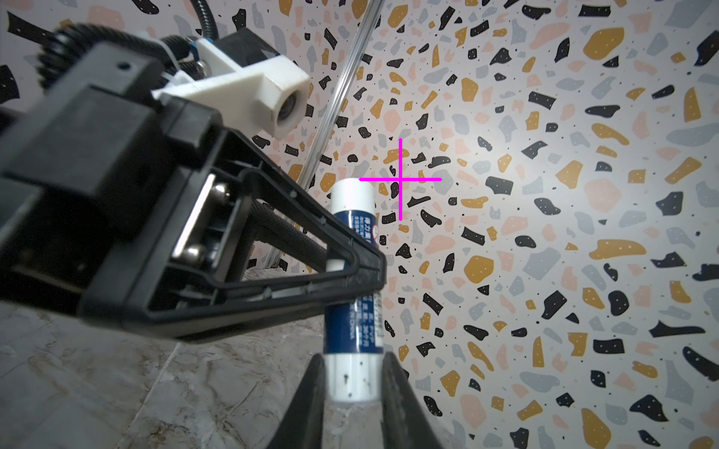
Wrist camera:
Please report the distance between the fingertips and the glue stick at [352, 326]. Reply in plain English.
1.3 centimetres in a straight line.
